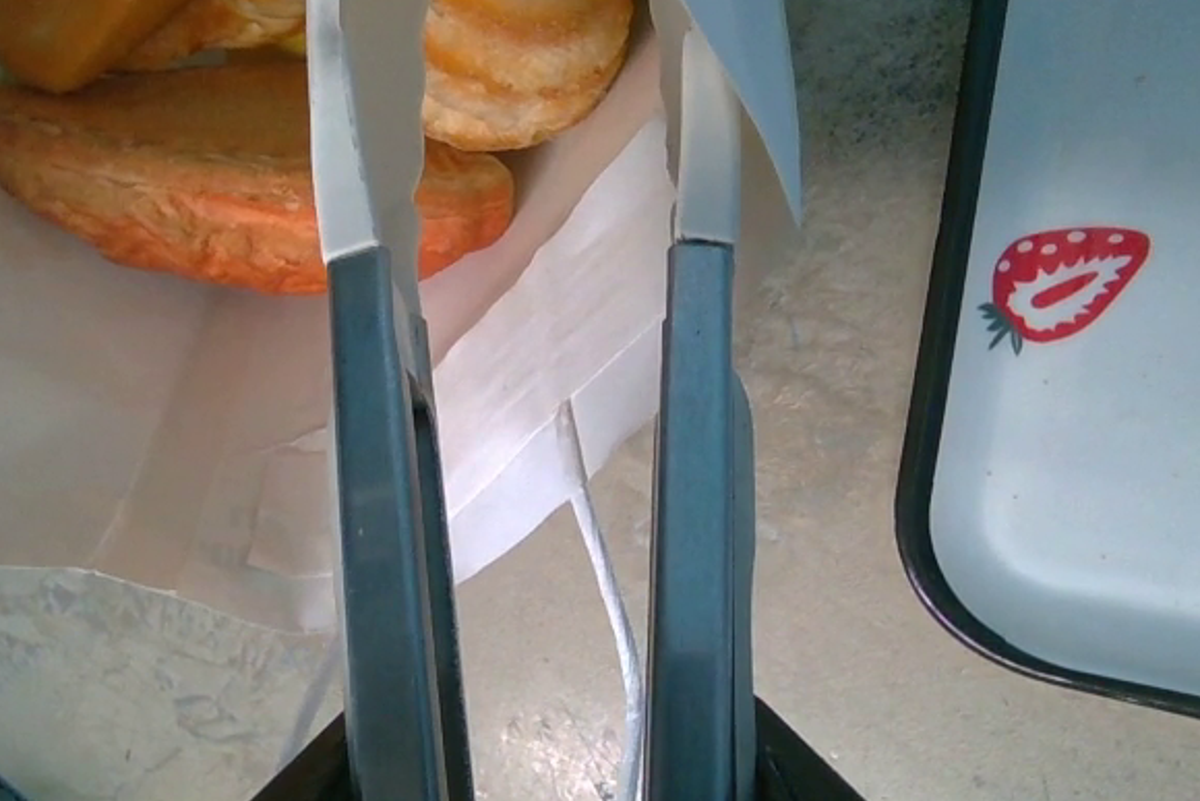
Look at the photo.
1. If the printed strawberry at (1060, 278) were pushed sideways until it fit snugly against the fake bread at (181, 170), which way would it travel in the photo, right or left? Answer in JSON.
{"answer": "left"}
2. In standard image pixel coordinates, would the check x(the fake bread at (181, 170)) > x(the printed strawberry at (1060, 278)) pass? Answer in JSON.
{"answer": "no"}
